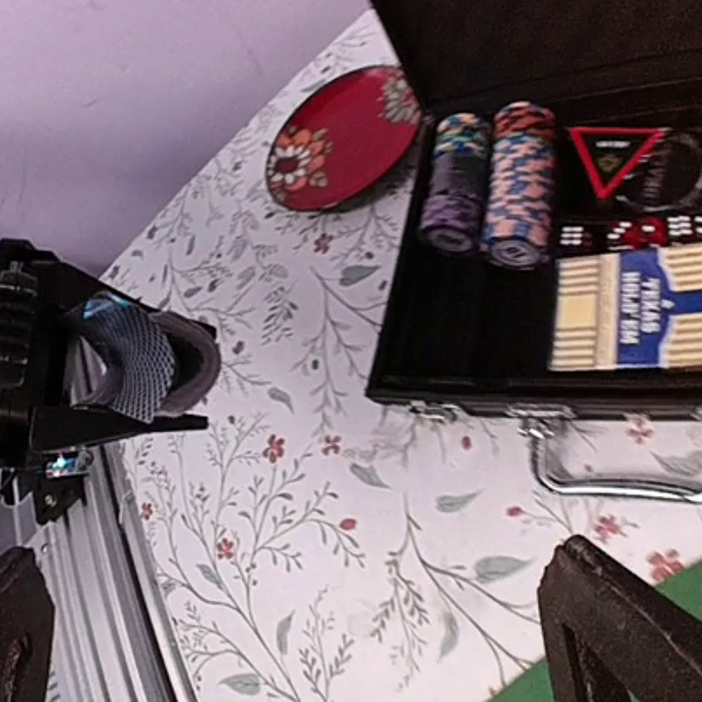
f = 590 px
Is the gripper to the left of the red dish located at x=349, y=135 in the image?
Yes
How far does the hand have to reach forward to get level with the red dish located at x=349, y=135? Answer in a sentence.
The remaining forward travel before the fingers are even with the red dish located at x=349, y=135 is 0.442 meters.
